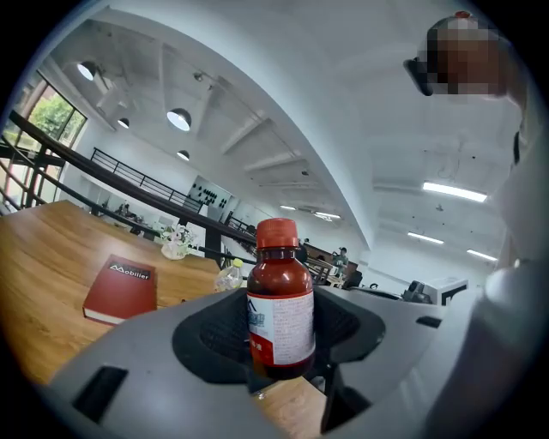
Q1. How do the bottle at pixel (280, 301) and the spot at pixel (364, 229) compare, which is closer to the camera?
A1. the bottle at pixel (280, 301)

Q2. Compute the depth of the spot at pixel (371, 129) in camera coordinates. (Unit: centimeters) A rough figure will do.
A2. 176 centimeters

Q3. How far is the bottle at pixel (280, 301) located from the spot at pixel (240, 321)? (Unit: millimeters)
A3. 32 millimeters

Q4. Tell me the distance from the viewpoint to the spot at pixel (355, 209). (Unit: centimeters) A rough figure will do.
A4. 231 centimeters

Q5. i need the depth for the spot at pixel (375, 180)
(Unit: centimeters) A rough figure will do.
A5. 277 centimeters

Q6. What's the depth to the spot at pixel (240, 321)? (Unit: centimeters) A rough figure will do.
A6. 7 centimeters

